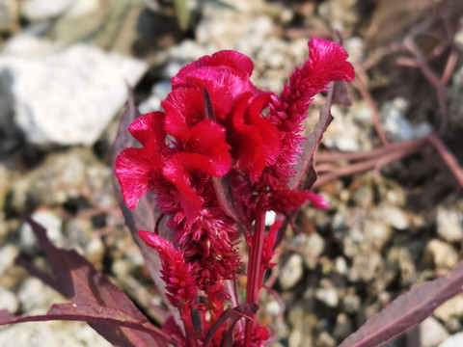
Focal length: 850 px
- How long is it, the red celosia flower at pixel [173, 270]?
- About 3.1 centimetres, I think.
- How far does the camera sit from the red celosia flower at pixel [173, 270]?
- Looks like 32.0 centimetres.
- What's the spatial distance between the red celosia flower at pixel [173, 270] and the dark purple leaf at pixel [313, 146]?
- approx 8.4 centimetres
